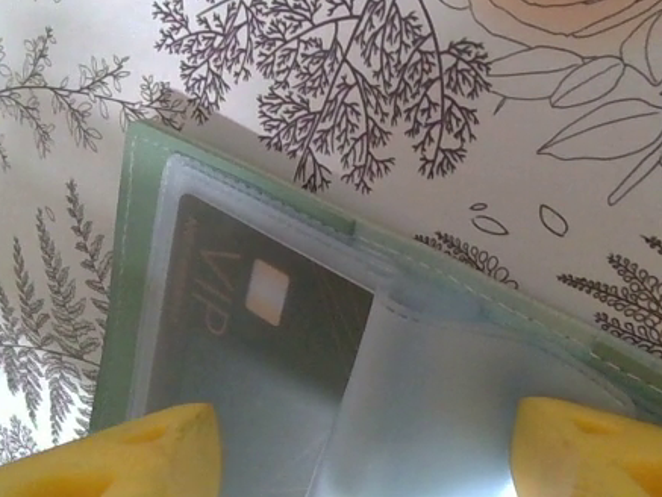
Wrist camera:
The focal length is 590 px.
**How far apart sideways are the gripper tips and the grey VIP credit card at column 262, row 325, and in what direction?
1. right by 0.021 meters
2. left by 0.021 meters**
2. left by 0.021 meters

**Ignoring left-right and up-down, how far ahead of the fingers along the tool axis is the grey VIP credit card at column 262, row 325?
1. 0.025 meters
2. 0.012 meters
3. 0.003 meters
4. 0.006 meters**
1. 0.025 meters

